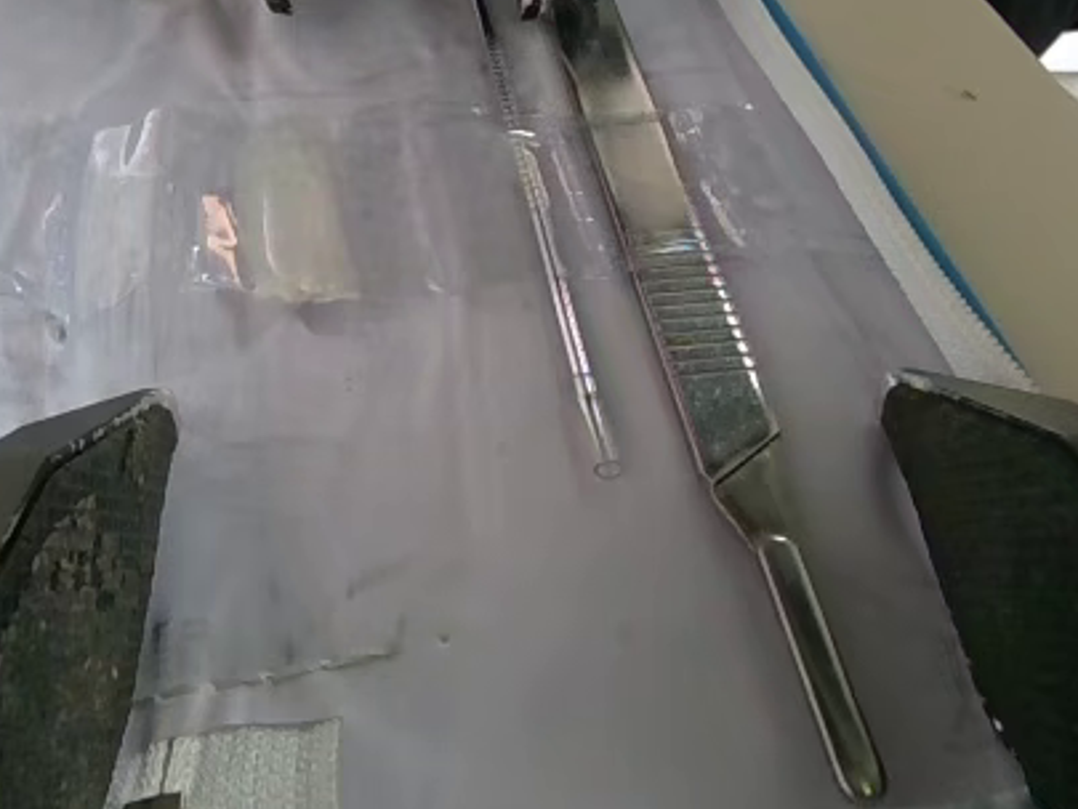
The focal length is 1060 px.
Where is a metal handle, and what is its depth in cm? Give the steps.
Location: (834, 701)
Endpoints: (771, 536), (870, 800)
Apparent span = √((870 - 771)² + (800 - 536)²) = 282 px
Actual span ≈ 2.3 cm
Depth = focal length × actual span / apparent span = 1060 × 2.3 / 282 = 8.6 cm
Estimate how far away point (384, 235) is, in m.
0.12
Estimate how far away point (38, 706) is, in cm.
6.9
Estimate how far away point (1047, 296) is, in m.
0.12
